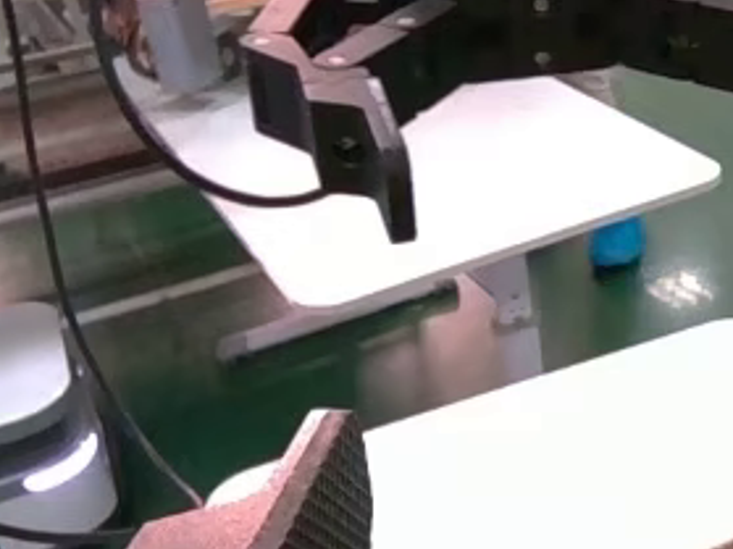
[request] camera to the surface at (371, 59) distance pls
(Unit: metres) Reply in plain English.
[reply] I'd estimate 0.285 m.
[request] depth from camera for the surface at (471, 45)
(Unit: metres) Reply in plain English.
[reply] Roughly 0.321 m from the viewpoint.
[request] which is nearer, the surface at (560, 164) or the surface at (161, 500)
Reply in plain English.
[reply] Pretty sure it's the surface at (560, 164).
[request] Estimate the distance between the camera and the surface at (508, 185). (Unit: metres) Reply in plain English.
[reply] I'd say 1.588 m.
